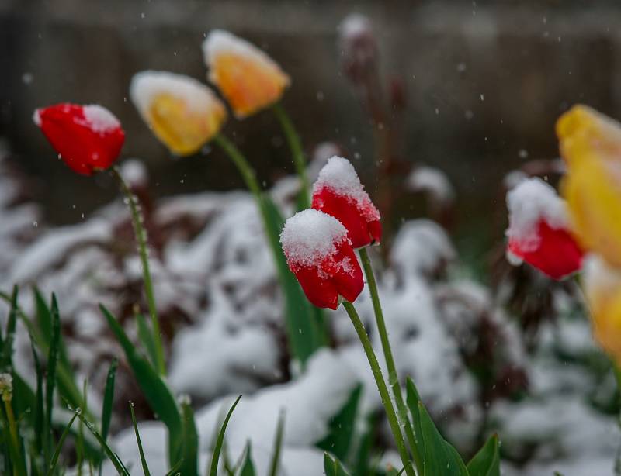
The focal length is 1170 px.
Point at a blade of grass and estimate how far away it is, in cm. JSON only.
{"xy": [51, 380], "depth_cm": 70.5}
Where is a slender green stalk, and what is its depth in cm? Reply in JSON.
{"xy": [144, 266], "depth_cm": 77.4}
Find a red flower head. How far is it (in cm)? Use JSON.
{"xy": [321, 258], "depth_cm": 58.0}
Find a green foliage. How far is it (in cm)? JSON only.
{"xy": [150, 388], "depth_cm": 77.4}
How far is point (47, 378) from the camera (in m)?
0.706
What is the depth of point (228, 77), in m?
0.944
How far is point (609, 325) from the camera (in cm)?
45.9
